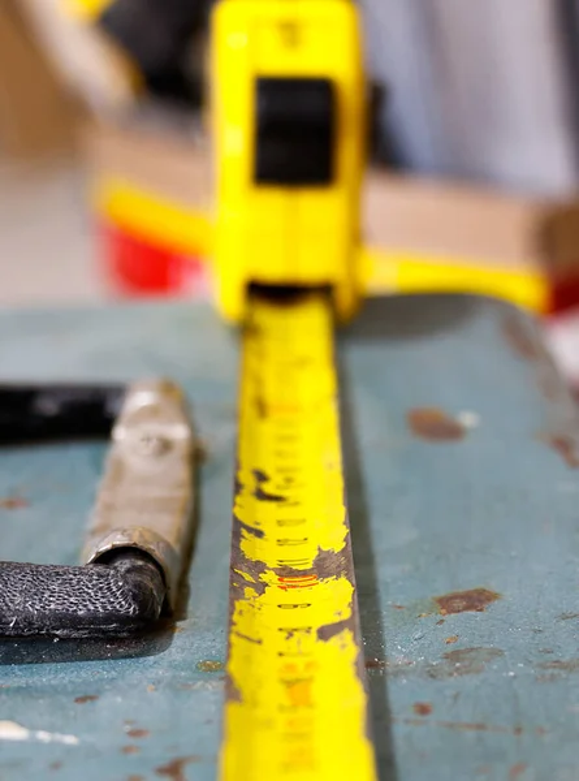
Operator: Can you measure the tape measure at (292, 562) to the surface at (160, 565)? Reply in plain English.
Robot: roughly 2.8 cm
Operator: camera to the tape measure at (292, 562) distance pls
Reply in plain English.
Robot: About 30.1 cm from the camera.
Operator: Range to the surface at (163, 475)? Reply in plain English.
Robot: About 32.6 cm.
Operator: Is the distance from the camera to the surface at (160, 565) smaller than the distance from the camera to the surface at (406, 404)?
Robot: yes
